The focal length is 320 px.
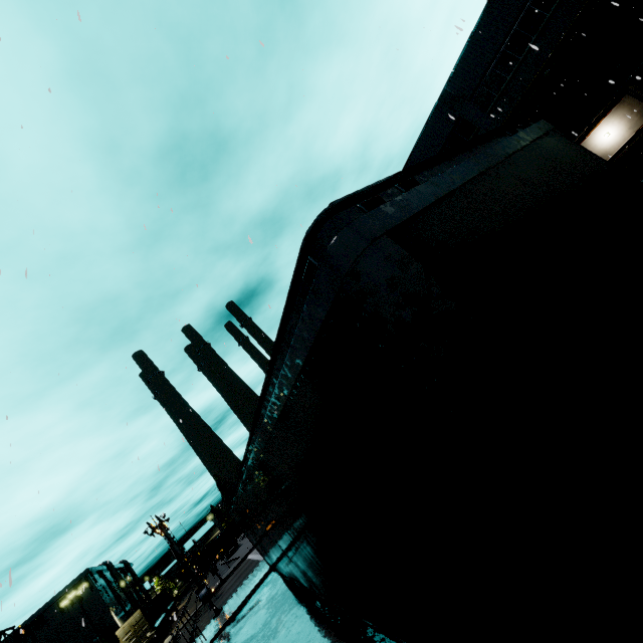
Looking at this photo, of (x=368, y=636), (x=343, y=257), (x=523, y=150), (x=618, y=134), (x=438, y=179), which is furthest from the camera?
(x=618, y=134)

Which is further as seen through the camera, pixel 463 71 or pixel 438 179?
pixel 463 71

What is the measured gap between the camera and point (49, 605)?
5116 cm

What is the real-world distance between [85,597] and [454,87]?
282 ft

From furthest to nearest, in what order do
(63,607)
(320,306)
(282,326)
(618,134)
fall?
(63,607), (618,134), (282,326), (320,306)

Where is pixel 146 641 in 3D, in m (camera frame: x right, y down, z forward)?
(-18.20, 33.22, 33.38)

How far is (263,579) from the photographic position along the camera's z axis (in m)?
17.9

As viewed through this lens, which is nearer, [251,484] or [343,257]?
[343,257]

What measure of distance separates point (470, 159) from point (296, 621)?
13673mm

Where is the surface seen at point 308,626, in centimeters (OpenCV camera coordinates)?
(-36, 884, 932)

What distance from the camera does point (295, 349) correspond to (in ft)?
5.80

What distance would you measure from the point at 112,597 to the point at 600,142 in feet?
308

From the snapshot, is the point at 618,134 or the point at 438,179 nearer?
the point at 438,179

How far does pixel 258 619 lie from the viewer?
13.8m

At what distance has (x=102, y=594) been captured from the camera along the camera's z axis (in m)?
57.2

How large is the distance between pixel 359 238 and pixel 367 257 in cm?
8

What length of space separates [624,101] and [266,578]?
3558cm

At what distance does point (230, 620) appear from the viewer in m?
16.6

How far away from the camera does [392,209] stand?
1303 mm

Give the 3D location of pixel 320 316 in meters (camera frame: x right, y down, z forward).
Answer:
(0.00, -0.02, 1.45)

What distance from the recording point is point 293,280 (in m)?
1.45

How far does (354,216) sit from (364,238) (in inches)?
6.9

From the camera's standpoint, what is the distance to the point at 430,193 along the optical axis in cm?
145
